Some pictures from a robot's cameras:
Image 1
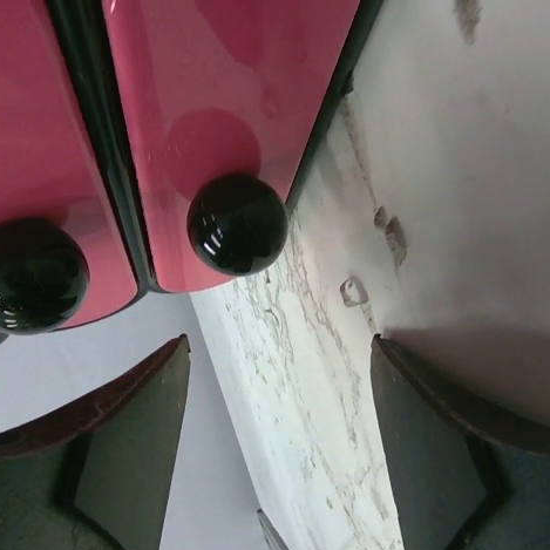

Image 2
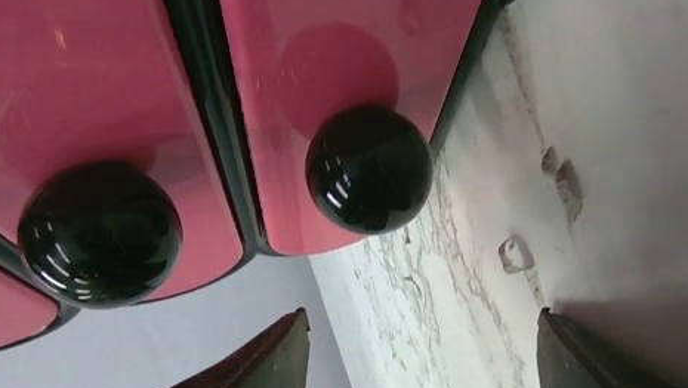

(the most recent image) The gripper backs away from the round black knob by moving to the right.
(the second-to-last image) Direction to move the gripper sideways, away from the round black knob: right.
